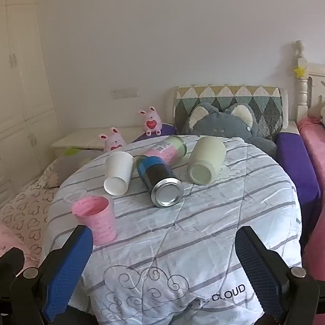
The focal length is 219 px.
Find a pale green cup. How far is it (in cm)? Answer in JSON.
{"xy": [207, 160], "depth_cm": 44.1}
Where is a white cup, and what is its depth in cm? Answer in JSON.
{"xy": [118, 172], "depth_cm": 45.7}
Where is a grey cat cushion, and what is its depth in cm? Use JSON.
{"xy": [220, 121], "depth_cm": 111.6}
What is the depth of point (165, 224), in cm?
37.1
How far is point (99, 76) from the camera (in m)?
1.724
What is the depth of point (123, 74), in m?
1.626
